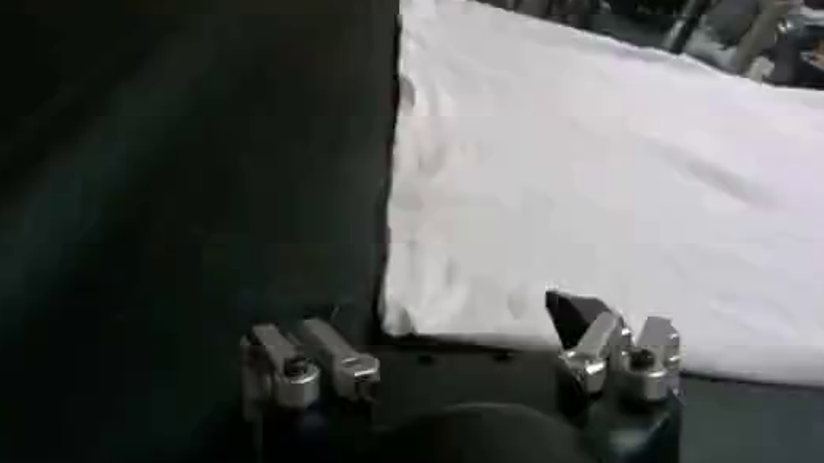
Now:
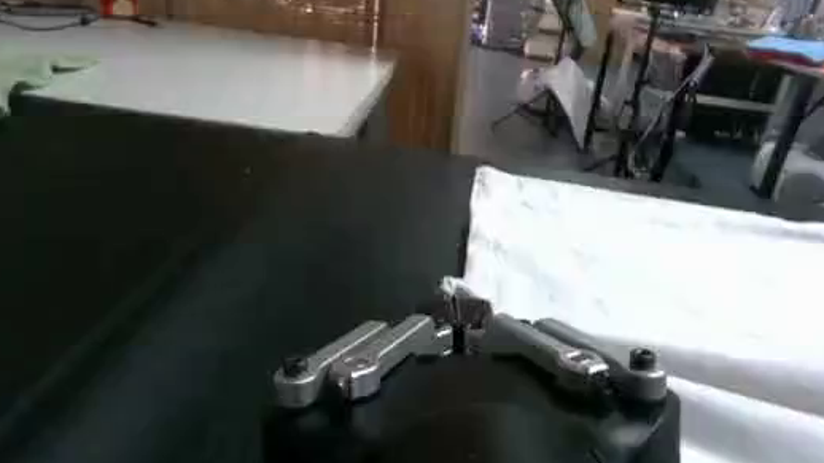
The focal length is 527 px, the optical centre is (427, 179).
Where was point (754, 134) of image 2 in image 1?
[673, 13]
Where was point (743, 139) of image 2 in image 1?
[662, 17]
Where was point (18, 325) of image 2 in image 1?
[5, 75]
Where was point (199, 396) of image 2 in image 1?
[171, 134]
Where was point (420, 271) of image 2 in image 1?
[343, 70]
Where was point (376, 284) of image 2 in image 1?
[306, 75]
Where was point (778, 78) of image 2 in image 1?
out of view
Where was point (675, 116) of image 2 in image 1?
out of view
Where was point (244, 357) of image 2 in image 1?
[202, 113]
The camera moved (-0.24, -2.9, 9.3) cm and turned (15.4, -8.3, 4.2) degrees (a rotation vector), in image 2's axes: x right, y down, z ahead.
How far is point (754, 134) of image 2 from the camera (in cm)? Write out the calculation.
Same point in image 1: (673, 13)
Lens distortion: small
Without the rotation = (673, 13) rotated by (-15.4, 8.3, -4.2) degrees = (749, 132)
Disparity in x = 749 − 754 = -5 px, too small to triangulate
Depth ≈ 389.9 cm
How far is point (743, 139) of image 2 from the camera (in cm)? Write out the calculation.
Same point in image 1: (662, 17)
Lens distortion: small
Without the rotation = (662, 17) rotated by (-15.4, 8.3, -4.2) degrees = (738, 137)
Disparity in x = 738 − 743 = -5 px, too small to triangulate
Depth ≈ 394.0 cm
